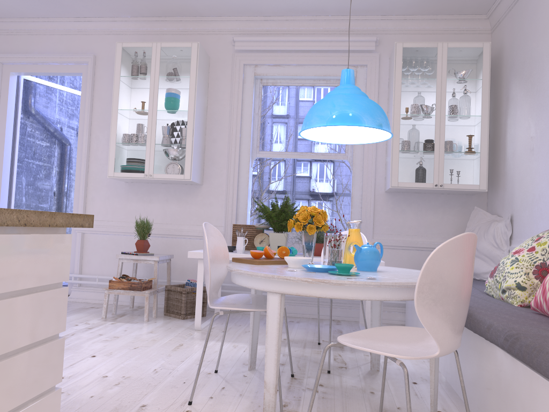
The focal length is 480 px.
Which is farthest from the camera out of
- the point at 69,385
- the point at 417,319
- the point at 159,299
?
the point at 159,299

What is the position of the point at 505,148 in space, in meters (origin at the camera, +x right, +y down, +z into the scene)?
(1.96, -0.49, 4.05)

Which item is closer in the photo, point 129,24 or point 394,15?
point 394,15

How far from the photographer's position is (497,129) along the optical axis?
4251 millimetres

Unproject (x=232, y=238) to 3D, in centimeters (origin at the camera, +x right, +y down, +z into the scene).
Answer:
(-39, 31, 440)

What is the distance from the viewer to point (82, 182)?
16.1ft

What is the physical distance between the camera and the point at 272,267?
238 centimetres

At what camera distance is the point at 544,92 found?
10.9 feet

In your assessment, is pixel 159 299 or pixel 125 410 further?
pixel 159 299

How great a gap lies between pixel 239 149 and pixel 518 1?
2.75 m

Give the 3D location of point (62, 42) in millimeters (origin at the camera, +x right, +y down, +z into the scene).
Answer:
(-2252, -1740, 5050)

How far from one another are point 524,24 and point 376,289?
9.71 feet

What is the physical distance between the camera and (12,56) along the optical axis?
5081 millimetres

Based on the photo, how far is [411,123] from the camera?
4.19 metres

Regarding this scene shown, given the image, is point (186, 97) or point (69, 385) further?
point (186, 97)

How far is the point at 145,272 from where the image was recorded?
4.80m

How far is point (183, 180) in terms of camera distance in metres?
4.41

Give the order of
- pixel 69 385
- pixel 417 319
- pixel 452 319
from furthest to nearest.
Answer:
pixel 417 319
pixel 69 385
pixel 452 319

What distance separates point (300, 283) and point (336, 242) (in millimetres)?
731

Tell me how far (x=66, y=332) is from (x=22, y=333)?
2.43m

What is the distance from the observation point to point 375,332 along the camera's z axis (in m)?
1.87

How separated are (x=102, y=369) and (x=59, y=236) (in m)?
1.49

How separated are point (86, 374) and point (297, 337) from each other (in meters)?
1.65
